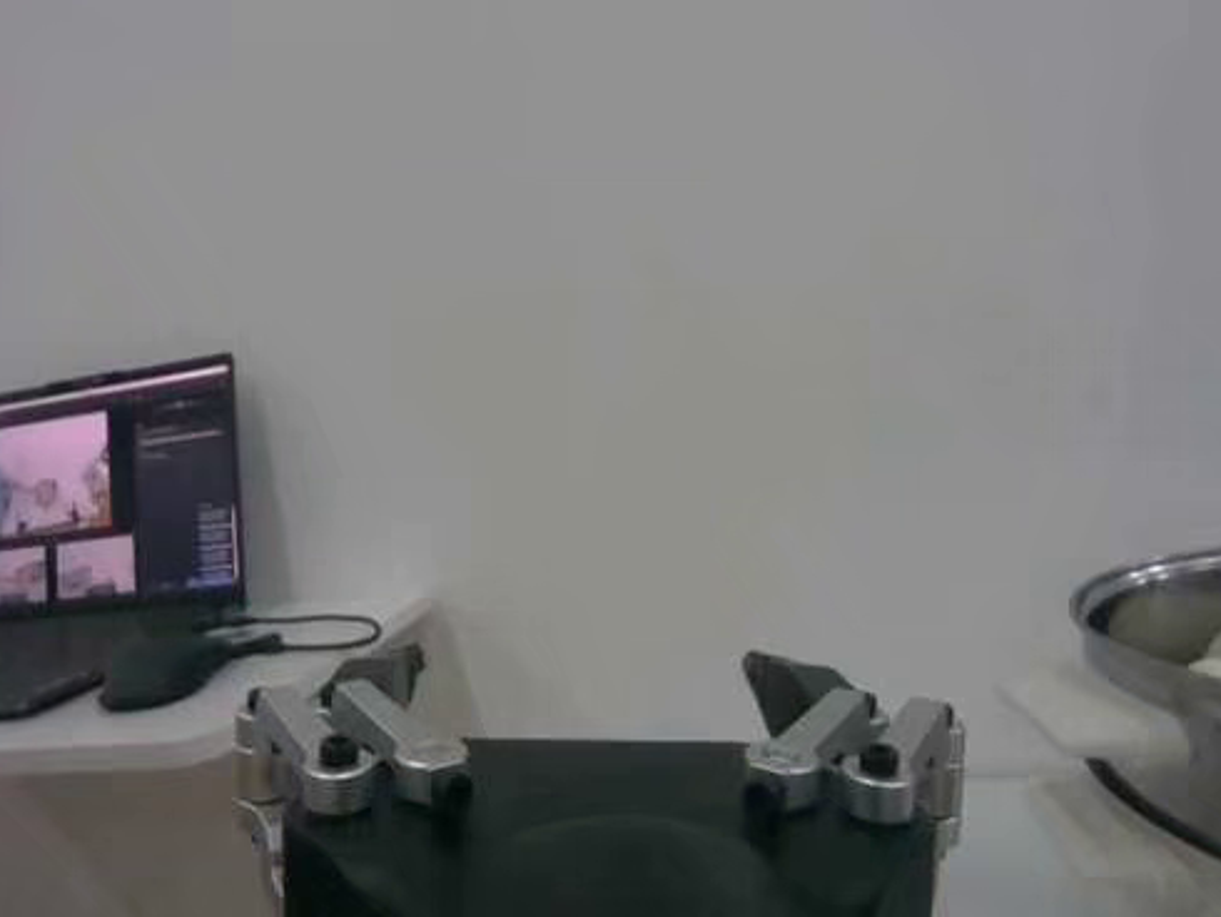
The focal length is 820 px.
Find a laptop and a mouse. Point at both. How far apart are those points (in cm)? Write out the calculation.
Laptop: pixel (98, 539), depth ≈ 85.6 cm
Mouse: pixel (160, 669), depth ≈ 55.5 cm
Difference across the image ≈ 21.9 cm
Depth difference = 85.6 - 55.5 = 30.1 cm
Total distance = sqrt(difference across the image^2 + depth difference^2) = sqrt(21.9^2 + 30.1^2) = 37.2 cm
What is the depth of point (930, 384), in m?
0.690
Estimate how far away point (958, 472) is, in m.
0.686
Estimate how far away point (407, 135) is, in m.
0.800
